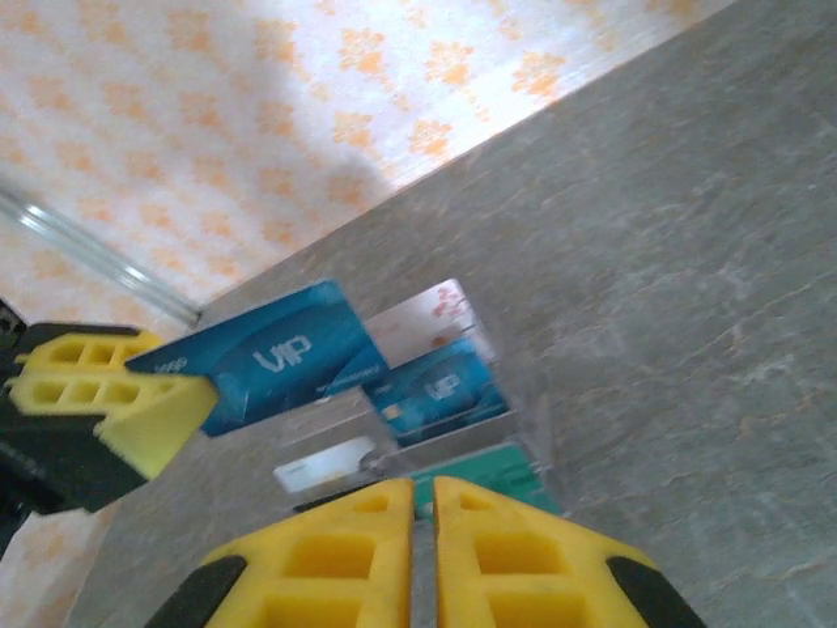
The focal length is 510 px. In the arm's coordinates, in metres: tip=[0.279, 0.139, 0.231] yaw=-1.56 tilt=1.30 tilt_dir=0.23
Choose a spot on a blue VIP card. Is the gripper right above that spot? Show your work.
Blue VIP card: pixel (297, 349)
Where the gripper would land: below the picture
Gap right in the picture ≈ -0.072 m
Gap up in the picture ≈ 0.082 m
Picture right, in the arm's axes = (cos(yaw), sin(yaw)) = (cos(-1.56), sin(-1.56)) = (0.011, -1.000)
Picture up, in the arm's axes = (-sin(yaw), cos(yaw)) = (1.000, 0.011)
Move = gap right × picture right + gap up × picture up = -0.072 × (0.011, -1.000) + 0.082 × (1.000, 0.011) = (0.081, 0.073) m
Target = tip + move = (0.279, 0.139) + (0.081, 0.073) = (0.360, 0.212) m
Distance to move = √(0.081² + 0.073²) = 0.109 m
Lined up (within 0.02 m)? 0.109 ≥ 0.02, so no
